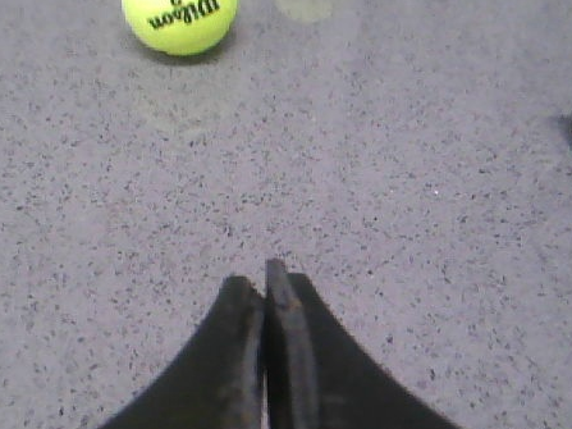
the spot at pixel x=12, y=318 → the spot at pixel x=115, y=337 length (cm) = 4.4
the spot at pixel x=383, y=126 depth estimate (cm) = 34.7
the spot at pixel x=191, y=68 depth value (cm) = 37.6
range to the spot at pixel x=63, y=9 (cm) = 41.5
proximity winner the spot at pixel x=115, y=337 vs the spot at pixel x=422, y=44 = spot at pixel x=115, y=337
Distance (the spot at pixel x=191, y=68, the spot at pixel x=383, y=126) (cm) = 12.2
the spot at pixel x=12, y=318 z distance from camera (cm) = 25.3
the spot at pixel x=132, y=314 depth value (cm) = 25.8
